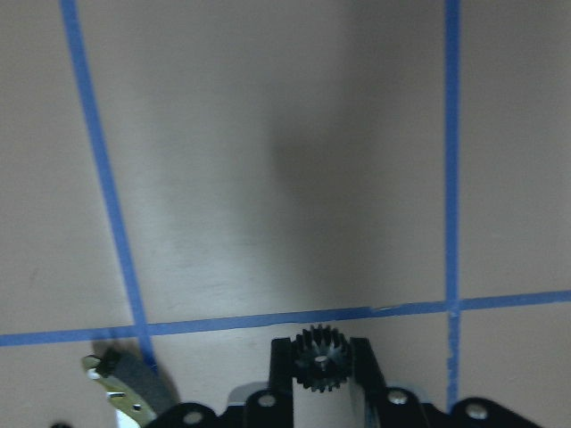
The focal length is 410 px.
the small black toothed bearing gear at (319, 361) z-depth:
5.9 inches
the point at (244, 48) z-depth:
10.1 inches
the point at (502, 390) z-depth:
13.4 inches
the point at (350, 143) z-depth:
10.9 inches
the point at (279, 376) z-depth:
5.1 inches
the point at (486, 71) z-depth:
10.5 inches
